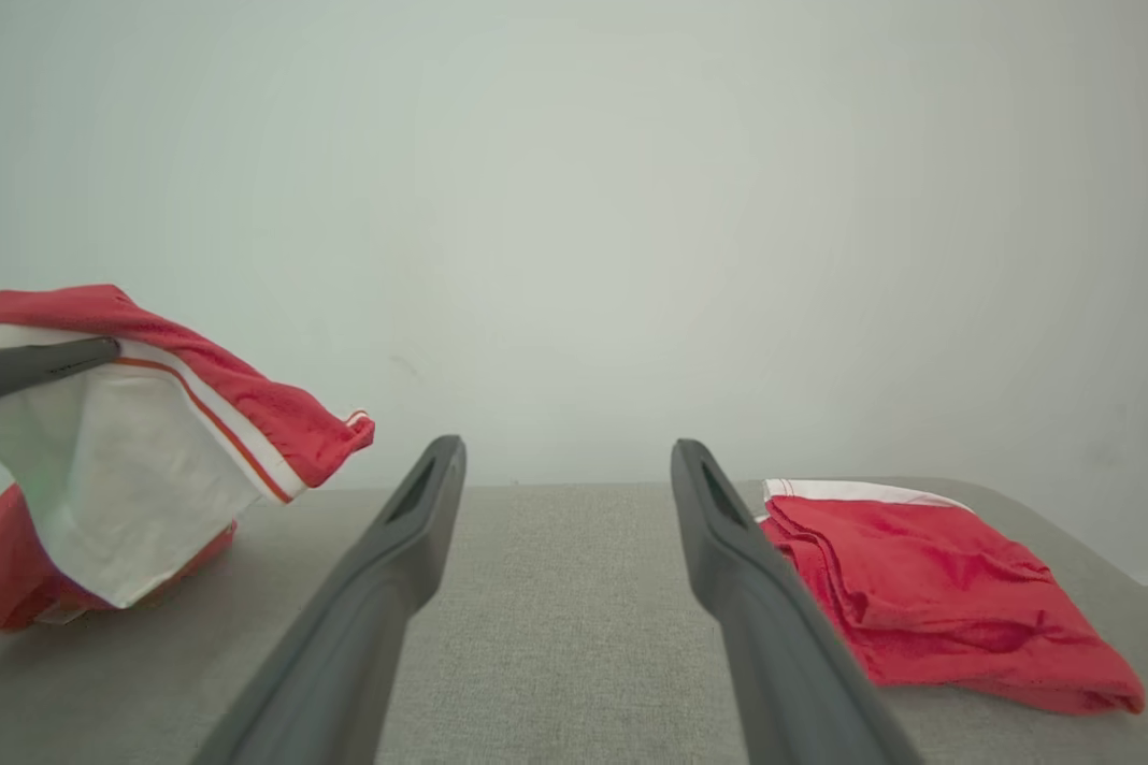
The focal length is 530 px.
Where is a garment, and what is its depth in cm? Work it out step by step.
Pixel: (162, 438)
Endpoints: (38, 293), (155, 589)
Apparent size = √((155 − 38)² + (589 − 293)²) = 318 px
True size ≈ 14.7 cm
Distance from the camera = focal length × true size ÷ apparent size = 530 × 14.7 ÷ 318 = 24.5 cm
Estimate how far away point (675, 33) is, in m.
0.546
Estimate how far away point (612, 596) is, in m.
0.327
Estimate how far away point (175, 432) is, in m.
0.250
